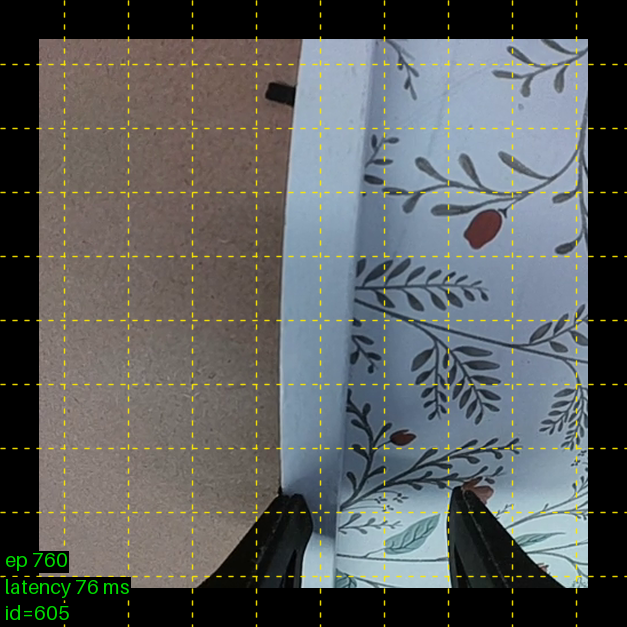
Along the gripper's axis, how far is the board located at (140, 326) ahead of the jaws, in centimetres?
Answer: 1.7 centimetres more.
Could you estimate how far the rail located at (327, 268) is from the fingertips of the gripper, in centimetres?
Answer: The gap is 6.3 centimetres.
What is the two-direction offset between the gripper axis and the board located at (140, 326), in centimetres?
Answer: Correction is 6.0 centimetres to the left and 4.6 centimetres up.
